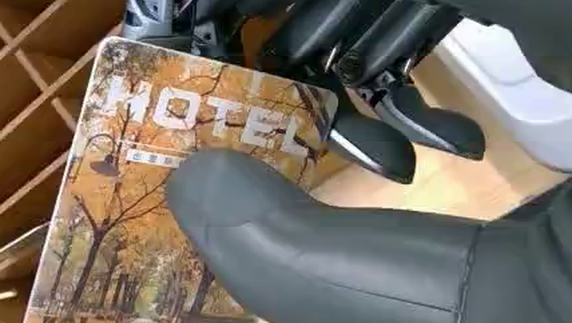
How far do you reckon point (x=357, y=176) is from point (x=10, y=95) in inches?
Around 6.4 inches.
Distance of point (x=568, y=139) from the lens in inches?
Looks like 8.8 inches.
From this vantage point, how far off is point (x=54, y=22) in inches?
8.7 inches or so.
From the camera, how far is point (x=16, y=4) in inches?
Looks like 9.2 inches.
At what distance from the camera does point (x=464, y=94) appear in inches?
9.7 inches, roughly.
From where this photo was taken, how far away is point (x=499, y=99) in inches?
Depth: 9.2 inches.
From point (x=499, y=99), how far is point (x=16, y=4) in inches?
About 7.9 inches, straight-line.
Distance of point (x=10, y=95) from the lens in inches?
The camera is 9.9 inches from point (x=10, y=95).
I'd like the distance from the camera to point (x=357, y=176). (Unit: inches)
Around 10.5 inches.
